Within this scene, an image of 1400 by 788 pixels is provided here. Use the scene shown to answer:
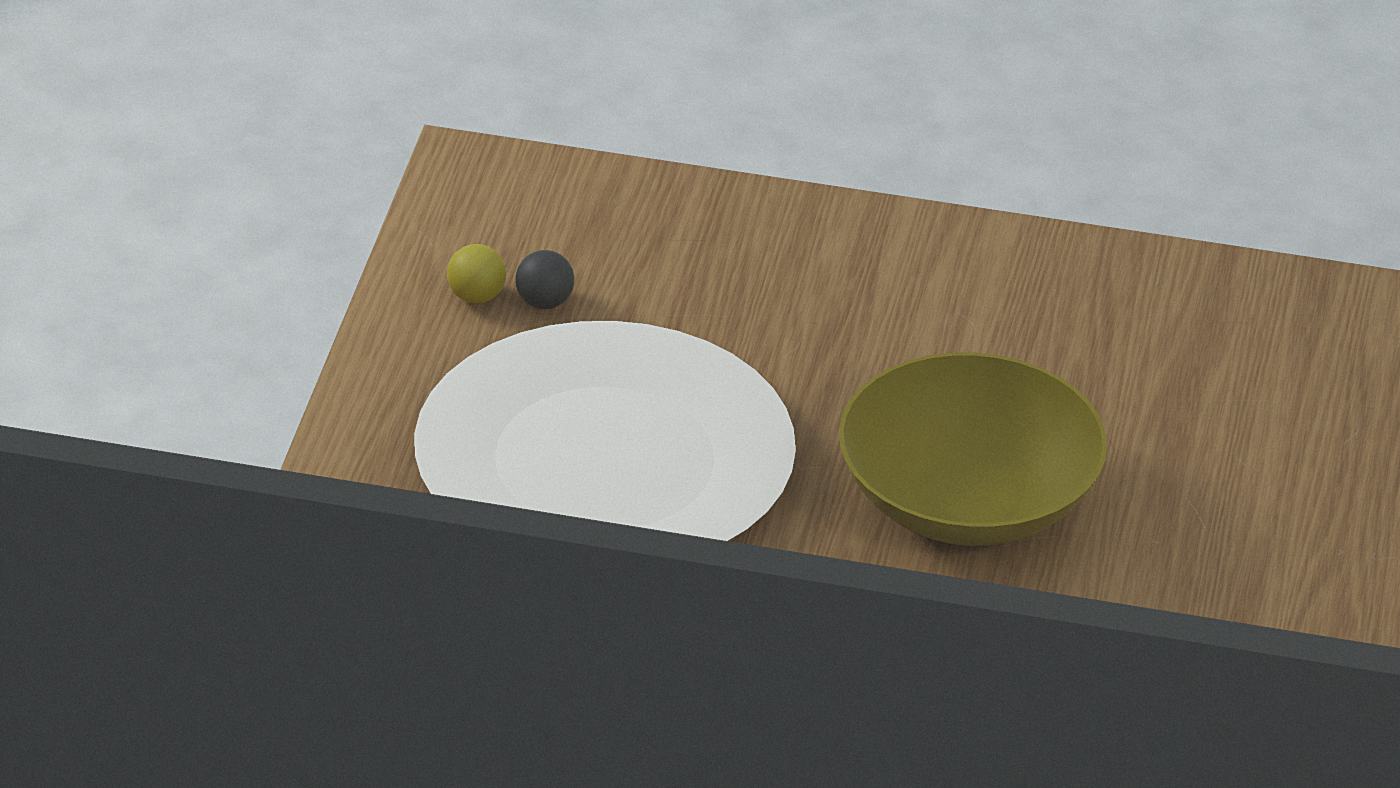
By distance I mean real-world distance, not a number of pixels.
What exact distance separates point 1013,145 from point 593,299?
48.94 inches

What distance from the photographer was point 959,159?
486.3 centimetres

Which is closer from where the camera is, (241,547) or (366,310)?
(241,547)

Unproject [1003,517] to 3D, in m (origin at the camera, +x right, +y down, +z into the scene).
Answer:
(0.196, 0.080, 3.532)

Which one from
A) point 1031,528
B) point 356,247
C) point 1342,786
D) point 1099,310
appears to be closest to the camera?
point 1342,786

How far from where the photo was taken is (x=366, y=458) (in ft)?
11.703

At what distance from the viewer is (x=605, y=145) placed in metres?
4.866

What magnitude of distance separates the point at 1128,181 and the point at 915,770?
202.5 centimetres

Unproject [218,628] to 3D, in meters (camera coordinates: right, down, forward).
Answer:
(-0.256, 0.125, 2.916)

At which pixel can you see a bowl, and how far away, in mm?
[972,447], 3582 mm

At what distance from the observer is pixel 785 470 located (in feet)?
11.621

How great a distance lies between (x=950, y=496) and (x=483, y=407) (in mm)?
313

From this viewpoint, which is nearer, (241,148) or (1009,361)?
(1009,361)

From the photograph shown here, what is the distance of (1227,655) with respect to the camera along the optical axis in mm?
2778

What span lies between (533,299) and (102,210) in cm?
118.4

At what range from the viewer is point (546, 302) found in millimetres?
3670

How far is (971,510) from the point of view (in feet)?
11.603

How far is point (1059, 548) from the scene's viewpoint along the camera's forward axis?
3.516 metres
